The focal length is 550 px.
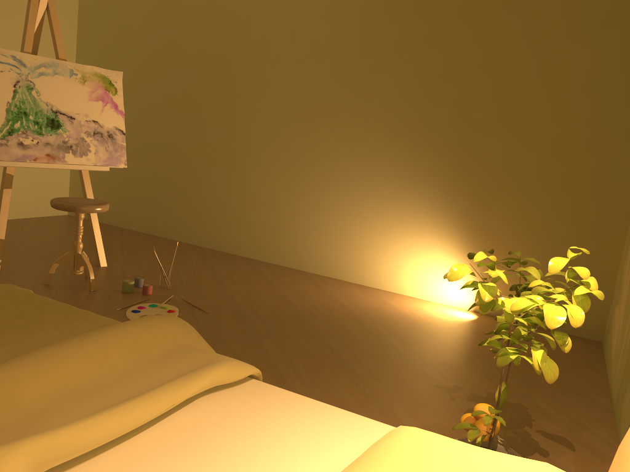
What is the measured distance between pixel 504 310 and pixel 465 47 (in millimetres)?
3130

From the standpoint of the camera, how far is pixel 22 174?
17.4ft

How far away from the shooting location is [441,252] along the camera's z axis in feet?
13.8

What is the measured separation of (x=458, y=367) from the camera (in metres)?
2.99

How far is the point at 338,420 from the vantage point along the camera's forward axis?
4.83 feet

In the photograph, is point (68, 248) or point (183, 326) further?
point (68, 248)

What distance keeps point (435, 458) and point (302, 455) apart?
1.22 feet

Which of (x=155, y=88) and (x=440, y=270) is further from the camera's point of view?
(x=155, y=88)

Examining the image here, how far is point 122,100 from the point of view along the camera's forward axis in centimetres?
411

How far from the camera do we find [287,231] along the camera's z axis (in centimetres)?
476

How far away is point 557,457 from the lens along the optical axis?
2.18 m

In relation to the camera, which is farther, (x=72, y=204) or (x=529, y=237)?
(x=529, y=237)

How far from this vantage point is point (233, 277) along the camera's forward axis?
167 inches

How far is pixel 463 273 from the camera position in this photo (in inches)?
49.4

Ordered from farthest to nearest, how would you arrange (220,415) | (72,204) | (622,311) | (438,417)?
(72,204), (622,311), (438,417), (220,415)

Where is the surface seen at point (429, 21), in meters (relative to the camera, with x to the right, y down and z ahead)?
(0.85, -1.60, 4.07)

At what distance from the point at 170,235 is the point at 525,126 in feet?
11.0

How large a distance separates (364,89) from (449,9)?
2.76 feet

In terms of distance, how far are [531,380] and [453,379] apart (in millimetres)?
464

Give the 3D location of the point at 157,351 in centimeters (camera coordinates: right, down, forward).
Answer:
(-48, 35, 166)

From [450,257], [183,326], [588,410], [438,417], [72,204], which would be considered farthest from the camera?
[450,257]

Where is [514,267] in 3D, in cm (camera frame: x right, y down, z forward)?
(146, 23, 399)

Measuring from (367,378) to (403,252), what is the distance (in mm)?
1798
